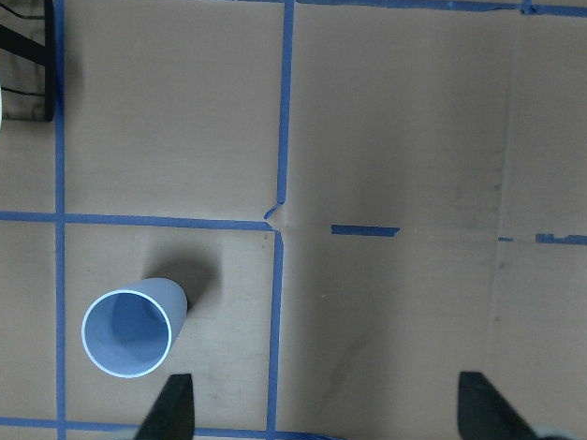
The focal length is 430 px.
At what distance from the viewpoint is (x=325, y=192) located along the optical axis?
0.468 metres

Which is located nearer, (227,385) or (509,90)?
(509,90)

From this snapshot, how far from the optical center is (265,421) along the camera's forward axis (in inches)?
19.46

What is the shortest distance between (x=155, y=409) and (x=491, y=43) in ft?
1.555

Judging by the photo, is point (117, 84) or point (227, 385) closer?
point (117, 84)

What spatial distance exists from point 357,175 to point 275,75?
13.7 cm

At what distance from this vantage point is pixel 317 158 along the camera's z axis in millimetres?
465

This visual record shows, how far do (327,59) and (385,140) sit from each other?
0.345 ft

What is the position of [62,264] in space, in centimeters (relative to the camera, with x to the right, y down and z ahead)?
(-25.6, 4.9, 48.1)

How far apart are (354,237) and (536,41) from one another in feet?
0.917

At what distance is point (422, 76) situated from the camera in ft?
1.491

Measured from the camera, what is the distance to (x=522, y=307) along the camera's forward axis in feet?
1.563

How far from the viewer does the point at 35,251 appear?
0.479 meters

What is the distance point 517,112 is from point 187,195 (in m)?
0.363

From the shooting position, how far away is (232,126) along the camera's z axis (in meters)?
0.463

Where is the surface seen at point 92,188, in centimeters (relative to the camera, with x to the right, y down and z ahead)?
(-21.9, -3.4, 47.2)

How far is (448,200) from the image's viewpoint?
0.467 metres

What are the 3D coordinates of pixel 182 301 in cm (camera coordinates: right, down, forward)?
(-11.5, 8.5, 44.9)

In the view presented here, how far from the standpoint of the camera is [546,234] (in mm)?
468

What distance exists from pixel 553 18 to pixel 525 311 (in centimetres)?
31.3
